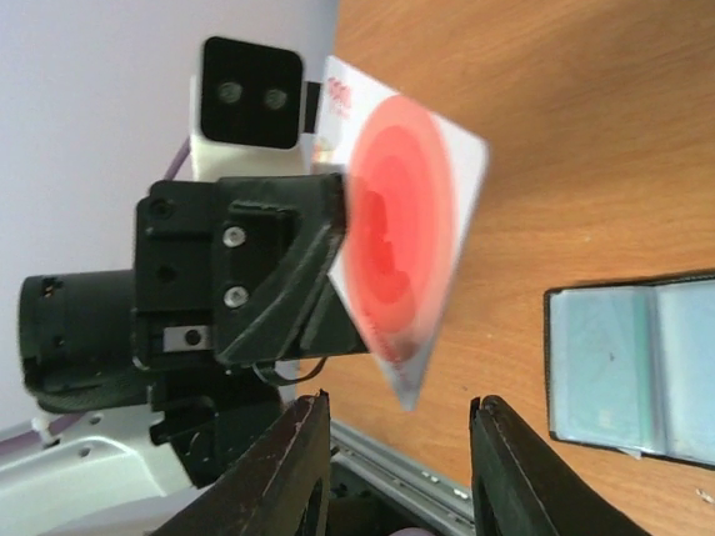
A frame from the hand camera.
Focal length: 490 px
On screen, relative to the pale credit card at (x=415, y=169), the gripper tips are lower.
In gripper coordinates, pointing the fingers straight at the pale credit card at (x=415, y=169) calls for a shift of 0.1 in to the right and 1.7 in up.
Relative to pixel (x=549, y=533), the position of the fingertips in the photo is higher.
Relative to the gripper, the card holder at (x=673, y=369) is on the right.
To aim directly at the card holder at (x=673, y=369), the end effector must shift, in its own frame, down.
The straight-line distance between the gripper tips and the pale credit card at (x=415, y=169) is 2.0 in.
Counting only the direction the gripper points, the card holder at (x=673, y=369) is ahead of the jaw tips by 5.7 in.
